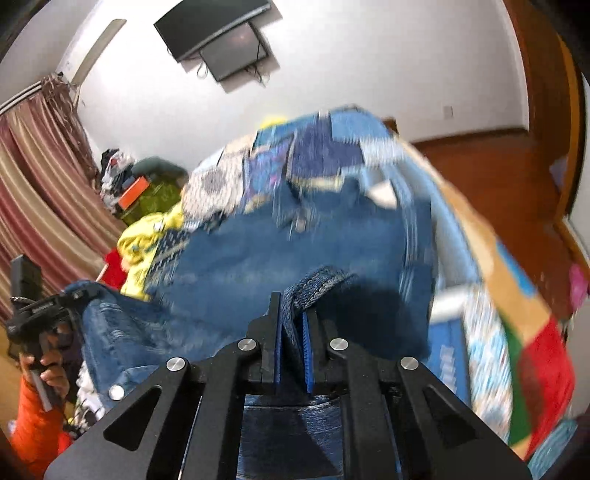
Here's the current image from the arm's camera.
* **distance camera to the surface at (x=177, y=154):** 163.0 centimeters
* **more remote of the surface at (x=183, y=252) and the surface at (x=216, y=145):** the surface at (x=216, y=145)
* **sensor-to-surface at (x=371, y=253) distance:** 26.4 centimeters
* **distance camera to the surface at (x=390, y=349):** 18.3 centimeters
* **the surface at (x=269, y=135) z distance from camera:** 80.6 centimeters
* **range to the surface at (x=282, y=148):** 65.8 centimeters
